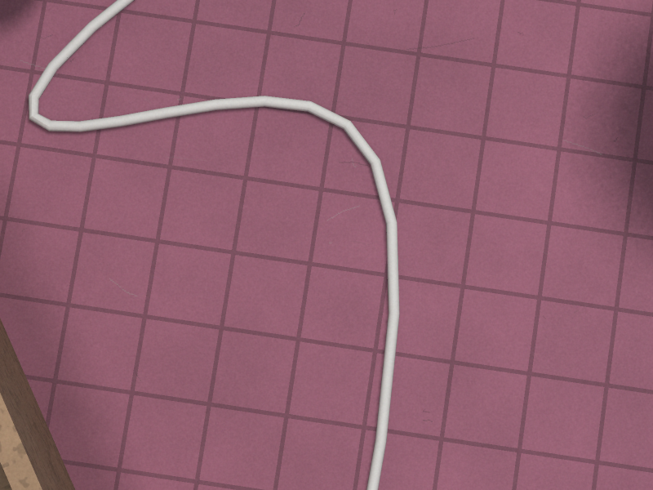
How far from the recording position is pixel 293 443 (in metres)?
0.62

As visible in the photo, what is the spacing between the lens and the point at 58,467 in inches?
23.00

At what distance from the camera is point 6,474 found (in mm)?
495

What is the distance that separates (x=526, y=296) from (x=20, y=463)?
0.18m

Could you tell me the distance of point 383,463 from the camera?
616 millimetres

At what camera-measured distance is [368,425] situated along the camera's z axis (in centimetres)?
61.8

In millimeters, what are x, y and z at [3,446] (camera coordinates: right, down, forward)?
(-71, 44, 496)

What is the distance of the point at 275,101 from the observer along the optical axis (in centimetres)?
63.3

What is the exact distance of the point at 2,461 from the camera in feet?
1.63

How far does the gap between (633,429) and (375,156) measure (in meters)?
0.10

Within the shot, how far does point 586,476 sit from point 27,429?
166 millimetres

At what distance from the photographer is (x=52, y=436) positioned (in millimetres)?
617

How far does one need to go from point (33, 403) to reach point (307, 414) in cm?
7.5

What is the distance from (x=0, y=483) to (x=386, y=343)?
11.2cm

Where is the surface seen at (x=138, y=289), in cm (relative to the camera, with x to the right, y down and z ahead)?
(-5.2, 1.2, 62.6)

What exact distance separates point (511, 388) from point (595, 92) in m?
0.09

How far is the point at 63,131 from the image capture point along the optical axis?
0.63 m

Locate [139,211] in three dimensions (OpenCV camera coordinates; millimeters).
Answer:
(-52, -9, 630)
